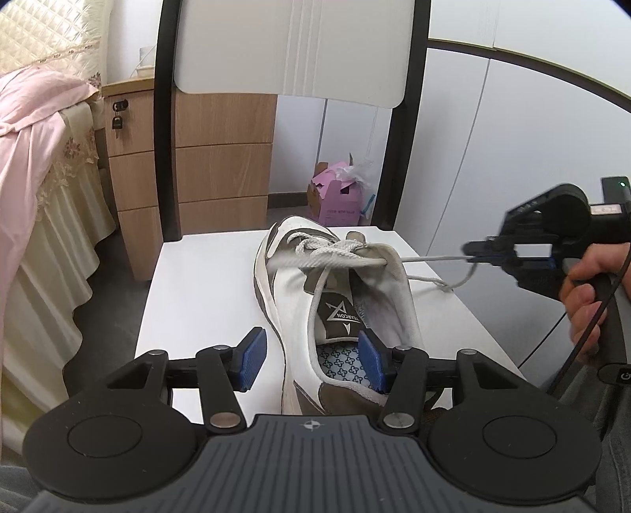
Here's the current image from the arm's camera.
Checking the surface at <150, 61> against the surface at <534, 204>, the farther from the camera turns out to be the surface at <150, 61>.
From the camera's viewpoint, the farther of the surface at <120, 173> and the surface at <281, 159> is the surface at <281, 159>.
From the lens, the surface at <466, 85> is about 47.3cm away.
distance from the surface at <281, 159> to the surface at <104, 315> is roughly 89.8cm
